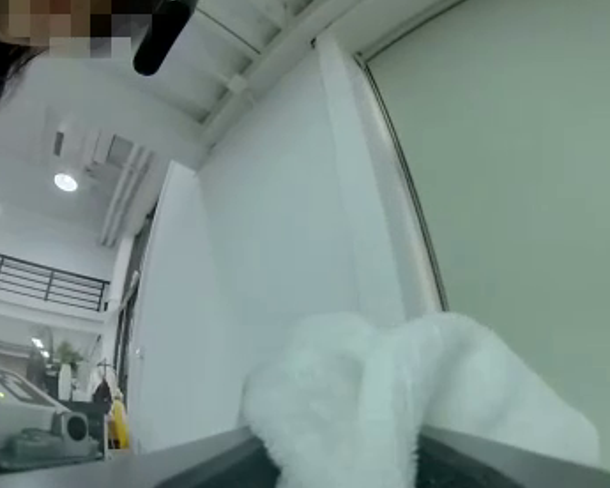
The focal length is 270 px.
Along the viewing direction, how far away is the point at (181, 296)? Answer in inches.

53.5 in.

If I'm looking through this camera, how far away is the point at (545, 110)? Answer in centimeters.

Estimated at 50.8 cm.

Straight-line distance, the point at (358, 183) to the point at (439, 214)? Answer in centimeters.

The distance is about 22.3 cm.

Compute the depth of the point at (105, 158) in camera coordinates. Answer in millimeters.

The point at (105, 158) sits about 4506 mm away.

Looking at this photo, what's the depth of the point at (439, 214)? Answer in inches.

I'd estimate 24.7 in.

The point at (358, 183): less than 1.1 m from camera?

Yes

